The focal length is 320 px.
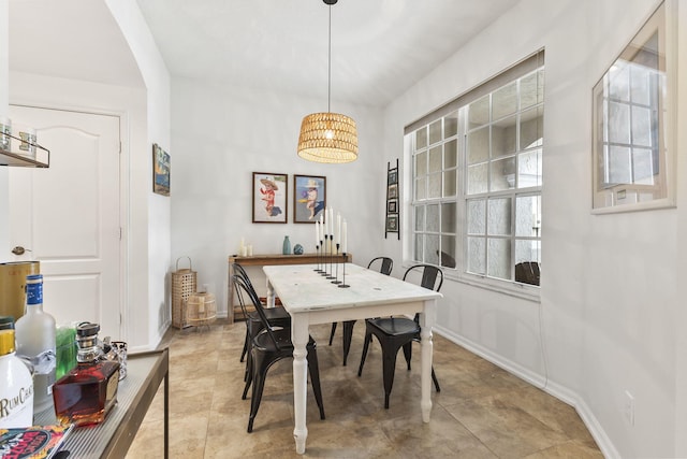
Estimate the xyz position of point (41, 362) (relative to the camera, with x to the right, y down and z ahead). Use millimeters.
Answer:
(-717, 316, 752)

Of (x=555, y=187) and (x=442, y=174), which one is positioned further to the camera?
(x=442, y=174)

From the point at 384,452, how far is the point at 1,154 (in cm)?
198

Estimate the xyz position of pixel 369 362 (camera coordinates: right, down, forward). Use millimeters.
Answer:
(225, 1138, 2711)

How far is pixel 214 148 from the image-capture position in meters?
4.02

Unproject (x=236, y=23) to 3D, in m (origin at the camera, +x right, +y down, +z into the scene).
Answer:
(-0.94, -1.82, 2.79)

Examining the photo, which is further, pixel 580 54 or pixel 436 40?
pixel 436 40

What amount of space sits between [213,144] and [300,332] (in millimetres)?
3193

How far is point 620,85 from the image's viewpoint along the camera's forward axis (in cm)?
157

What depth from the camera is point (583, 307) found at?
2004mm

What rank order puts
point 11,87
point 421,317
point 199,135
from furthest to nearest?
1. point 199,135
2. point 11,87
3. point 421,317

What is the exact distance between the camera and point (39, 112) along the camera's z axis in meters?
2.59

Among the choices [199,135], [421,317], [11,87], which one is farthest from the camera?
[199,135]

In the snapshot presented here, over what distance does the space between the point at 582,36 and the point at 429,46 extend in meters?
1.41

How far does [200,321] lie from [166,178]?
160cm

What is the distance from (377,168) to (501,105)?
7.13ft

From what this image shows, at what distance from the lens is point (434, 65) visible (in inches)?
137

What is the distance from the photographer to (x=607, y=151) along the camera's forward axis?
68.2 inches

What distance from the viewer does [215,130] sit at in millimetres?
4016

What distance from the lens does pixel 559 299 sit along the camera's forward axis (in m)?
2.20

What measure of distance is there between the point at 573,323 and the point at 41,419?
2601 mm

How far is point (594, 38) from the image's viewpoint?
1914 millimetres

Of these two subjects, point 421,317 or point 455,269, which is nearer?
point 421,317
